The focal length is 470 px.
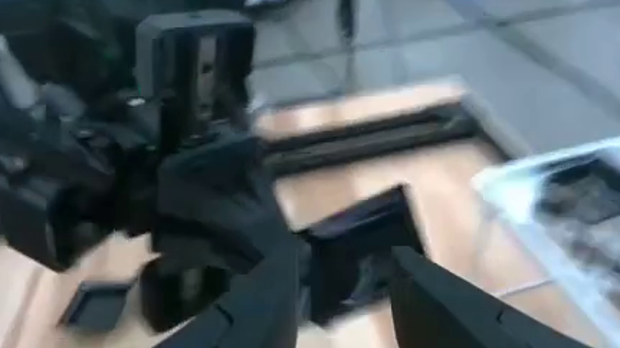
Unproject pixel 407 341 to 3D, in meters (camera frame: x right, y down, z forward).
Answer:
(0.019, 0.033, 0.091)

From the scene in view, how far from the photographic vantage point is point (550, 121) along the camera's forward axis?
2.277 meters

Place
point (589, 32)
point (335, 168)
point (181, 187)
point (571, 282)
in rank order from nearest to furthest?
1. point (181, 187)
2. point (571, 282)
3. point (335, 168)
4. point (589, 32)

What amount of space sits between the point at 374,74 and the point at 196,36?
2.624 m

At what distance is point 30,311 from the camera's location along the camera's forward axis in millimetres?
489

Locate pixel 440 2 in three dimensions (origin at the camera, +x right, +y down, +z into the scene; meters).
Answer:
(0.996, -1.311, 3.589)

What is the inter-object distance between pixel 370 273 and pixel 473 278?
32.0cm

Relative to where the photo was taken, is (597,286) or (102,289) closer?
(597,286)

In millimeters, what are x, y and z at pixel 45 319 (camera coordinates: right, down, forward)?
(-280, 154, 478)

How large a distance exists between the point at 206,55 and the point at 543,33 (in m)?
3.401

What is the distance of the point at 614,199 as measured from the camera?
0.339m

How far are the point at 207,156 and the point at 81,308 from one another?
13.36 inches

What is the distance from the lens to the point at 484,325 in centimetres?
6.8

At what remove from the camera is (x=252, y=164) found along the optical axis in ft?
0.801

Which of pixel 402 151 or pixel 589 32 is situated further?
pixel 589 32

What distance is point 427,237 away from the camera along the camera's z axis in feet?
1.726

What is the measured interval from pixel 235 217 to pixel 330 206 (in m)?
0.366

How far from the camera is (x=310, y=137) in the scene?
679 mm

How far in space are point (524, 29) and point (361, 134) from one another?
3005mm

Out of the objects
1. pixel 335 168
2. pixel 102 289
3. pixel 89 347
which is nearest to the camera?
pixel 89 347

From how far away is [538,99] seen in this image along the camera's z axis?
243.4 cm

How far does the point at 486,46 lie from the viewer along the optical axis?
297.0 centimetres

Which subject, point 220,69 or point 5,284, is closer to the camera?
point 220,69
